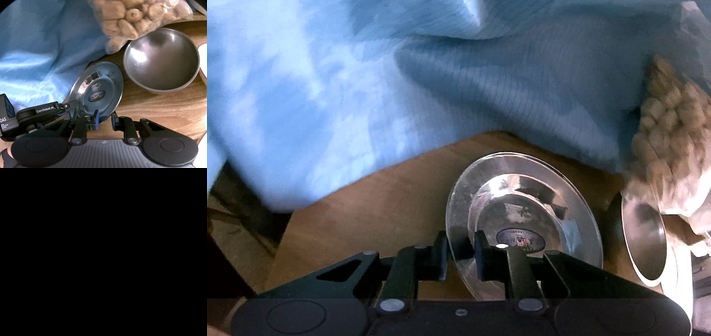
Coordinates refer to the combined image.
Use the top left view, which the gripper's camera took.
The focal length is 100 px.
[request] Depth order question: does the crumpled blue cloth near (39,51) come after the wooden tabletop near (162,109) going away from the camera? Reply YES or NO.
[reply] YES
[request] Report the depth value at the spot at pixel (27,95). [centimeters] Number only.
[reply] 22.1
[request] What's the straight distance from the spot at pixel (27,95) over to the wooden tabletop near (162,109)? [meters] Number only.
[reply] 0.340
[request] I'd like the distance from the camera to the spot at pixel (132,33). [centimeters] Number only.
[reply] 10.5
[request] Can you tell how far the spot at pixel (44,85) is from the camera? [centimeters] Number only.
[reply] 27.4
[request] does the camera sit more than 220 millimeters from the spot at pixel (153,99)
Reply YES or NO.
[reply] NO
